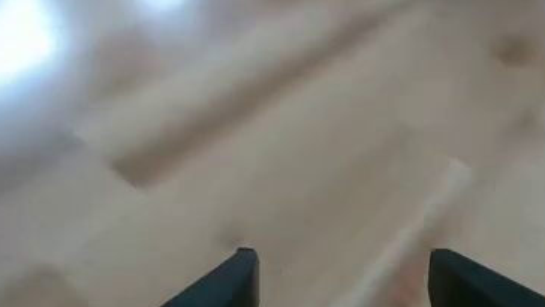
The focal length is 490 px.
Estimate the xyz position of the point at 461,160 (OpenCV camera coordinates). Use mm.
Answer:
(82, 3, 204)

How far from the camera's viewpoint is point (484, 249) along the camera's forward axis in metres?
0.17

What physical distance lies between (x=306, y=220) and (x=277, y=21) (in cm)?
12.4

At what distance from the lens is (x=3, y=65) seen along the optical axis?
0.680 feet

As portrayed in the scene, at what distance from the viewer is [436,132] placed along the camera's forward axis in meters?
0.21

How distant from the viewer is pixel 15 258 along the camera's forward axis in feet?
0.49

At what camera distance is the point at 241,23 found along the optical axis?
0.821ft

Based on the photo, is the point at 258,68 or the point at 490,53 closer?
the point at 258,68

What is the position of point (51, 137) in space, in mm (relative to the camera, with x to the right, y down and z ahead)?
(-81, -6, 185)

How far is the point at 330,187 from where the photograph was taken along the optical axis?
0.18 metres

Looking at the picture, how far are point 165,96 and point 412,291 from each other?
125 millimetres

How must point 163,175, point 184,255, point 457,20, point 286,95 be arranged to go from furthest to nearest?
point 457,20, point 286,95, point 163,175, point 184,255

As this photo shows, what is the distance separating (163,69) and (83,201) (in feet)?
0.25

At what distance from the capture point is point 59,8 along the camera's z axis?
23.9 centimetres

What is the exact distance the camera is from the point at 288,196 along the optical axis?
0.587ft

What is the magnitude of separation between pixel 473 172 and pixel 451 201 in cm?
2.2

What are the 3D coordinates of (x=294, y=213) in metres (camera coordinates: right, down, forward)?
(0.008, 0.022, 0.174)

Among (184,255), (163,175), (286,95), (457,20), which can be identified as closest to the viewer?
(184,255)

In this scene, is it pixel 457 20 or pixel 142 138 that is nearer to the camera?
pixel 142 138

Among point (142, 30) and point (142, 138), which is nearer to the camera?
point (142, 138)

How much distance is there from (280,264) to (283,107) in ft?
0.26

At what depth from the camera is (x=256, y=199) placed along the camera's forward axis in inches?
6.93

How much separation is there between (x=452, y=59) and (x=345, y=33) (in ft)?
0.19
